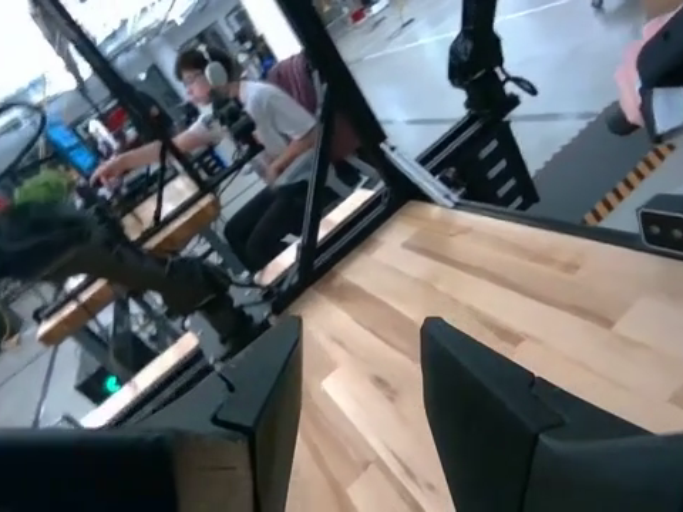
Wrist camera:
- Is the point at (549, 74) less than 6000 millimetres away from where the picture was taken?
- yes
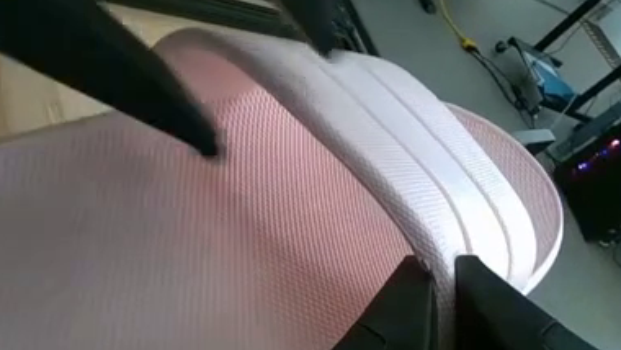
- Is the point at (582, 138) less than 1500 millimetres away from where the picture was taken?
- no
